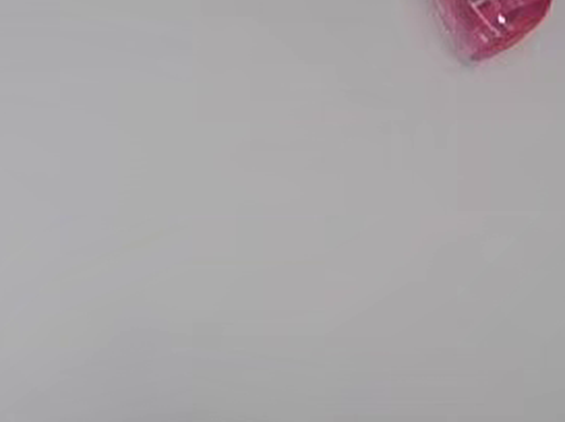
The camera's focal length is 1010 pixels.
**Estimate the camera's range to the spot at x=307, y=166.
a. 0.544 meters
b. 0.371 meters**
b.

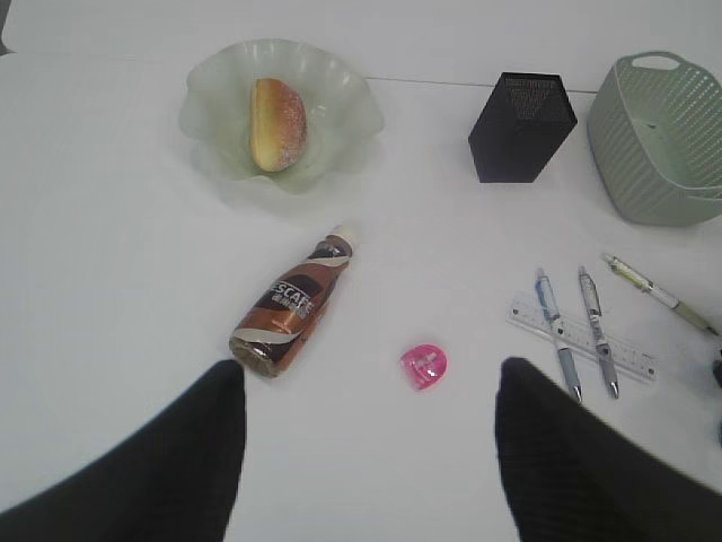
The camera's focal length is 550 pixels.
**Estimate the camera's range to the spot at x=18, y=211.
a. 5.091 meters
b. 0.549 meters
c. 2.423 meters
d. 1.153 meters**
b.

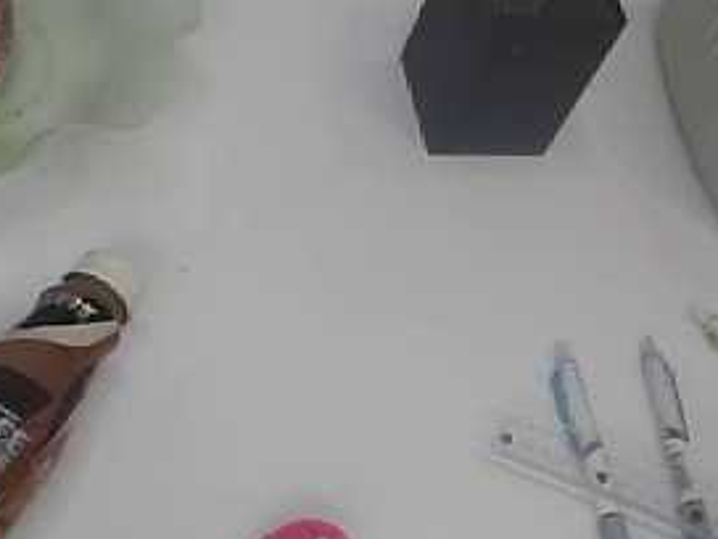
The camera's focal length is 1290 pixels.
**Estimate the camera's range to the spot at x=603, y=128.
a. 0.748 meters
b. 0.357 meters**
a.

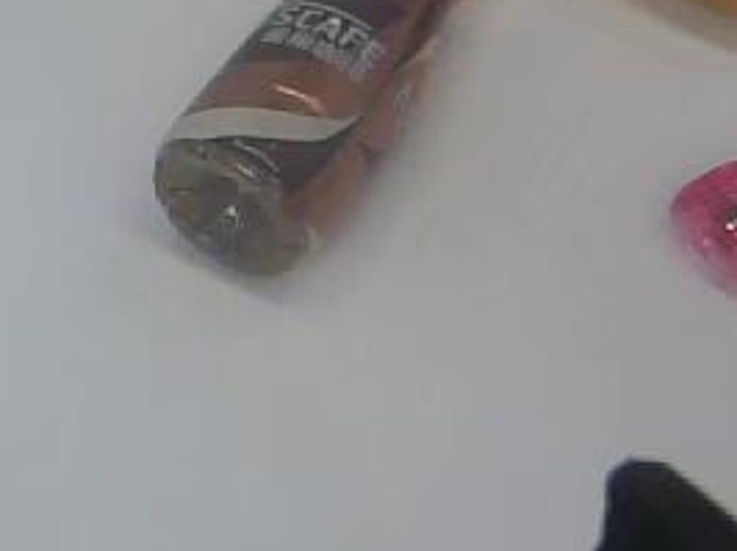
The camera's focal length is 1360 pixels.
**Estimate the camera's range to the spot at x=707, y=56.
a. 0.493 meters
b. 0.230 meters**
a.

